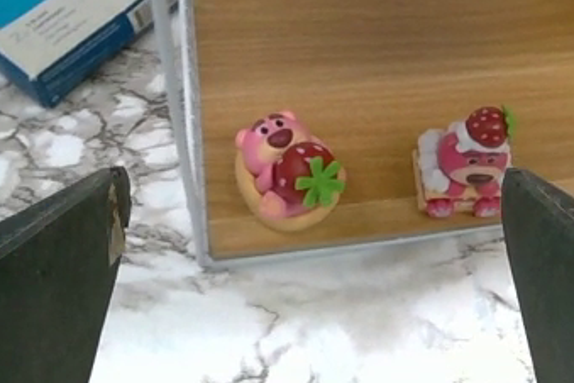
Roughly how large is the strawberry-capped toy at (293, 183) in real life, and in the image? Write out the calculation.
Real span ≈ 6.4 cm
Edges: (240, 130), (326, 216)
Span in pixels = √((326 - 240)² + (216 - 130)²) = 122 px
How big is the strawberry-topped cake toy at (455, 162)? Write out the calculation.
Real span ≈ 4.9 cm
Edges: (413, 162), (508, 162)
Span in pixels = 508 - 413 = 95 px
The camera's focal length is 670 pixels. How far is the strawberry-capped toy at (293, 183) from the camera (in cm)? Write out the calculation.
Depth = focal length × real span / span in pixels = 670 × 6.4 / 122 = 35.1 cm
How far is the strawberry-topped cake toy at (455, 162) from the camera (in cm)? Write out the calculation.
Depth = focal length × real span / span in pixels = 670 × 4.9 / 95 = 34.6 cm
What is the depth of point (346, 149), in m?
0.386
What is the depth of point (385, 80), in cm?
41.5
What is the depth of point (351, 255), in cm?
36.8
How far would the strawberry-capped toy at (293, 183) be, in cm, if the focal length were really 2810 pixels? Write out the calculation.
Depth = focal length × real span / span in pixels = 2810 × 6.4 / 122 = 147.4 cm
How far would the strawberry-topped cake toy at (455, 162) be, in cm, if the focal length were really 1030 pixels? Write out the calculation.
Depth = focal length × real span / span in pixels = 1030 × 4.9 / 95 = 53.1 cm
